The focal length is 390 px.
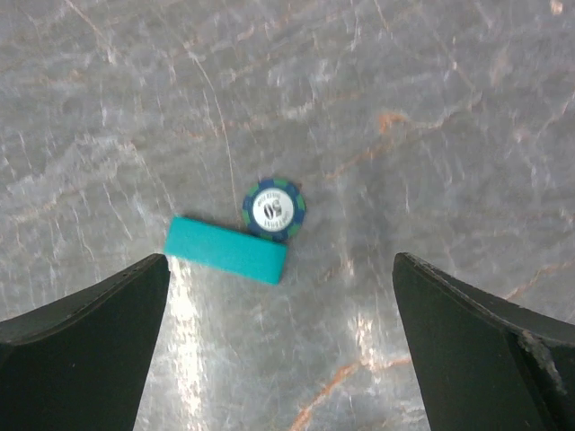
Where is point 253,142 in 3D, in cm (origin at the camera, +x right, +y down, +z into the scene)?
(-2.2, -4.8, 25.4)

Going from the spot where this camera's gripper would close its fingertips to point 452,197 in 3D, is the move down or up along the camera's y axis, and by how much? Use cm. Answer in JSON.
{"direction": "up", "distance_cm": 2.9}

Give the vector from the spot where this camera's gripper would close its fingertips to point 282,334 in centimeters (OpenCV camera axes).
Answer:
(-0.1, 5.8, 9.8)

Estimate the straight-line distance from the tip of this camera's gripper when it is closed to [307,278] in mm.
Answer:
102

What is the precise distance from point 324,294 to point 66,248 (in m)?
0.18

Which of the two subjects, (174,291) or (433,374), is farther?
(174,291)

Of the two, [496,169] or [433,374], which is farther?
[496,169]

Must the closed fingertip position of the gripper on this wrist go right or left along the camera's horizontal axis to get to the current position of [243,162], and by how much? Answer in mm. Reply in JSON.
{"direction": "left", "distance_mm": 27}

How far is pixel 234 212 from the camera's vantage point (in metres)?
0.25

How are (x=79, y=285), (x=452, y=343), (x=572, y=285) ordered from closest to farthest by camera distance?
1. (x=452, y=343)
2. (x=572, y=285)
3. (x=79, y=285)

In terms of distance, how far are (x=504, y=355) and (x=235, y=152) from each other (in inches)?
8.14

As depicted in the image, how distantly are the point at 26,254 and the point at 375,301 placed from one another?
238 millimetres

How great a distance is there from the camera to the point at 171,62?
262mm

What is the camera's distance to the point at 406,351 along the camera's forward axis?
0.24 meters

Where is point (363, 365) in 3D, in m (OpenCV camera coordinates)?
(0.048, 0.094, 0.242)

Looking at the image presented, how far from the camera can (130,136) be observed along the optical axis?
26.2 centimetres

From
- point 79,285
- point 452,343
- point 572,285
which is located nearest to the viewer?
point 452,343

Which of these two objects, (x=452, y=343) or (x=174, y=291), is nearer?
(x=452, y=343)

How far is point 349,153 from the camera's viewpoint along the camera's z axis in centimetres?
24.9

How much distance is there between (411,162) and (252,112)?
0.354 feet

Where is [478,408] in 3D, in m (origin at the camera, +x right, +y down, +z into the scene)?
(0.043, 0.043, 0.086)

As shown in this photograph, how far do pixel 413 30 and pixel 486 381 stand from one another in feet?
0.76

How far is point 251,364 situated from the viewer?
248 millimetres

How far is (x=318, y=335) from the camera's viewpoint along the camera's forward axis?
245mm

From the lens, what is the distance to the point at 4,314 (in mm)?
263

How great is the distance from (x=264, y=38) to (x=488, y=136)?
157 mm

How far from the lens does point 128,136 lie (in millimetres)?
262
